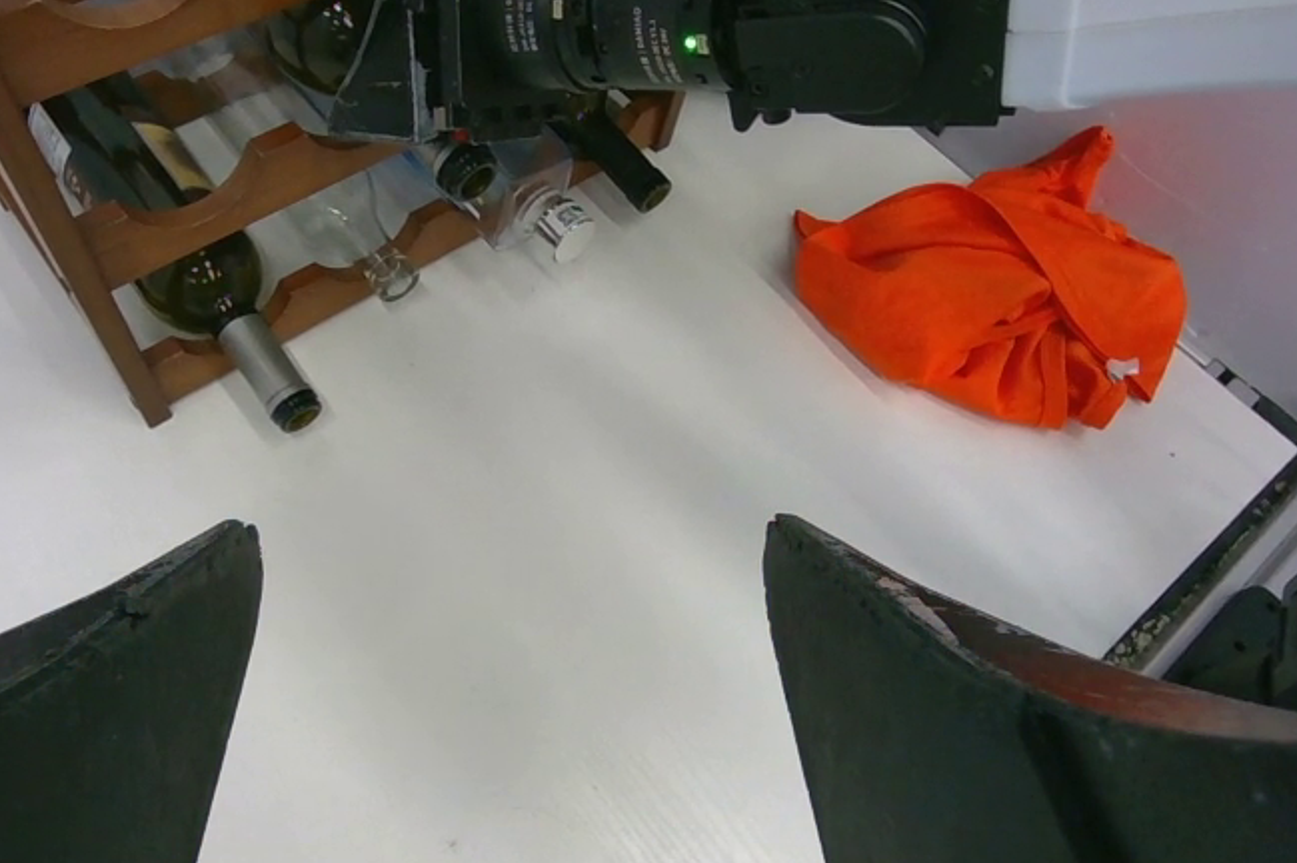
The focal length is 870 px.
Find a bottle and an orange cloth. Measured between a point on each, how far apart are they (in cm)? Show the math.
Bottle: pixel (116, 152), depth ≈ 50.4 cm
Orange cloth: pixel (992, 292), depth ≈ 53.6 cm
Offset across the image ≈ 53.7 cm
Depth offset = 53.6 - 50.4 = 3.2 cm
Total distance = sqrt(offset across the image^2 + depth offset^2) = sqrt(53.7^2 + 3.2^2) = 53.8 cm
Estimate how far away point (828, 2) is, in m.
0.249
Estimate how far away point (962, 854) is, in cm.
8.3
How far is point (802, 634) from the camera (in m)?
0.129
